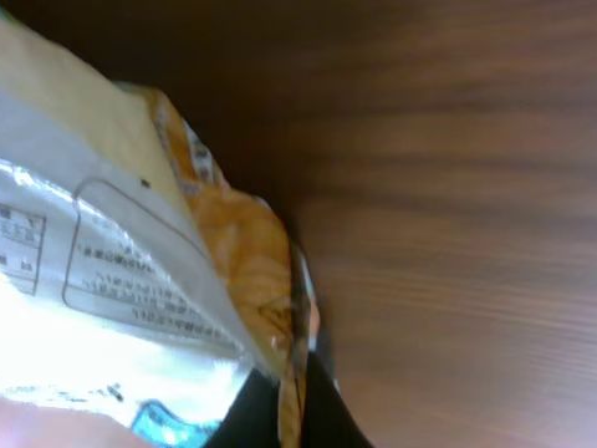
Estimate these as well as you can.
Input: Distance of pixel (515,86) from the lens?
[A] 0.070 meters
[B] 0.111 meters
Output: [A] 0.070 meters
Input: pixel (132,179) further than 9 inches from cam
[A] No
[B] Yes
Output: [A] No
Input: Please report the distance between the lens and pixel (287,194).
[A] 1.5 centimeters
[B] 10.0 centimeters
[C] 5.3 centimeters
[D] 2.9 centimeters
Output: [B] 10.0 centimeters
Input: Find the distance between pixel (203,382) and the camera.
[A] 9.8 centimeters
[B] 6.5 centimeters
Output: [A] 9.8 centimeters
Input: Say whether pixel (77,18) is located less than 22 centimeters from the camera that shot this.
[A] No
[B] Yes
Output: [B] Yes
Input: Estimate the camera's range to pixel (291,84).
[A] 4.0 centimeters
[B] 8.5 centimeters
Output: [B] 8.5 centimeters
